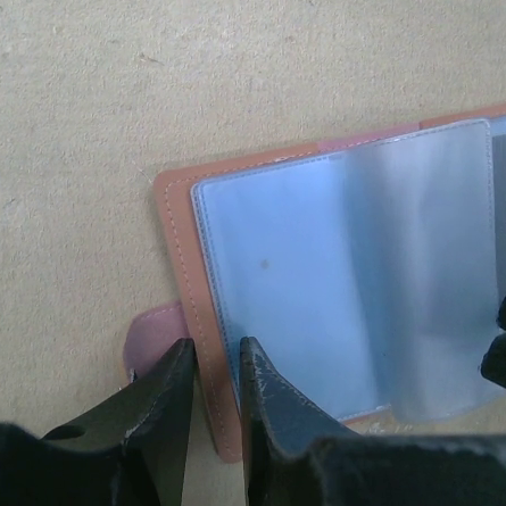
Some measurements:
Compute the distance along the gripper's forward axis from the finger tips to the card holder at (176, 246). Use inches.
0.9 inches.

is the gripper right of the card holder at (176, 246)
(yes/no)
Yes.

